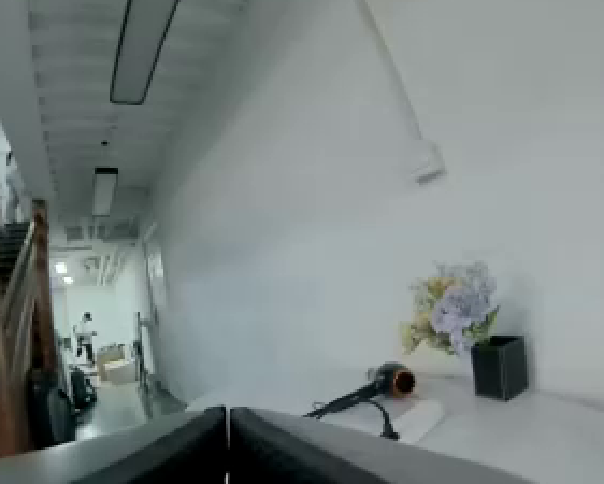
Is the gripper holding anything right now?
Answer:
No, the gripper doesn't appear to be holding anything.
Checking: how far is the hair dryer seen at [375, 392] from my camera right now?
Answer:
0.79 m
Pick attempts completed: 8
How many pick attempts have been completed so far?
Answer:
8 pick attempts have been completed so far.
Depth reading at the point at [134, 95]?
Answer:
1.59 m
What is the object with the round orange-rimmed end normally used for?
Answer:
Drying hair
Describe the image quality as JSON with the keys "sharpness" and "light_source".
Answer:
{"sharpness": "slightly blurry", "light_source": "ceiling lights"}
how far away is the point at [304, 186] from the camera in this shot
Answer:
1.37 m
